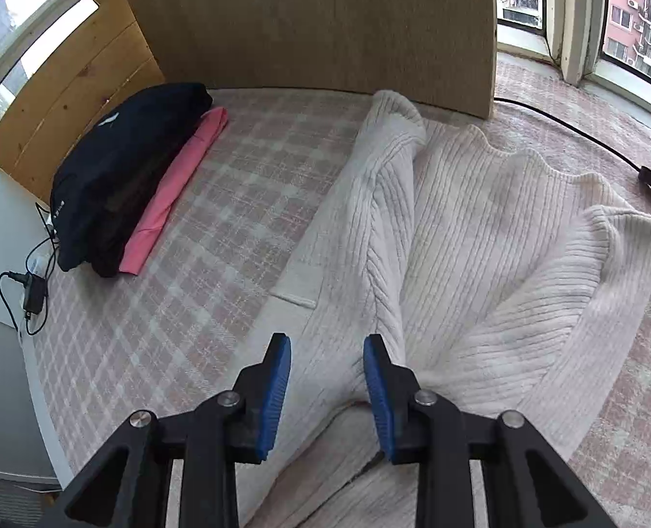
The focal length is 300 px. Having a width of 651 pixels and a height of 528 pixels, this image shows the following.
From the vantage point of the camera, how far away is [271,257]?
18.9cm

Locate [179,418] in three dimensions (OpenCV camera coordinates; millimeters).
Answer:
(-43, 46, 72)

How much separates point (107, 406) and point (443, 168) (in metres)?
0.333

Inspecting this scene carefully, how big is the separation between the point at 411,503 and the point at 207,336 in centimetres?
15.6

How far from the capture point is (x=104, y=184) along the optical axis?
0.700ft

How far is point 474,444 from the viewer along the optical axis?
62mm

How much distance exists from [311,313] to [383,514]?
4.29 inches

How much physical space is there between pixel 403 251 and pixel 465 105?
0.144 m

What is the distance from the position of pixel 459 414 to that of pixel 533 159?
7.09 inches

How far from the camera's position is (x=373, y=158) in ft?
0.503

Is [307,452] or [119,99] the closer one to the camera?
[307,452]

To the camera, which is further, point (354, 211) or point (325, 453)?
point (354, 211)

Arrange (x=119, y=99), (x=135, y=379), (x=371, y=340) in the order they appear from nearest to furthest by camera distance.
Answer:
1. (x=371, y=340)
2. (x=135, y=379)
3. (x=119, y=99)

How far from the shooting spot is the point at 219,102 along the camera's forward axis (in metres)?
0.288

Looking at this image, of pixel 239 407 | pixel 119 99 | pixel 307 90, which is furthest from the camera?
pixel 119 99

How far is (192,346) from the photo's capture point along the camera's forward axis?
184 millimetres

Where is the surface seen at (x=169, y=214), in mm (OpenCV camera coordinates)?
(-142, -44, 240)

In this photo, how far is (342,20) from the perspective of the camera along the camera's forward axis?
0.621ft

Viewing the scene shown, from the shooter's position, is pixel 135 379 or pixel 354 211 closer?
pixel 354 211

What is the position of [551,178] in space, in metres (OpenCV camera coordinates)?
(0.151, -0.057, 0.150)

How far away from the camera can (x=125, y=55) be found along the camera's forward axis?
1.155ft

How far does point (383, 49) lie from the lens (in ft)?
0.642

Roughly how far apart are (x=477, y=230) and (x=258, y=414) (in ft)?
0.485
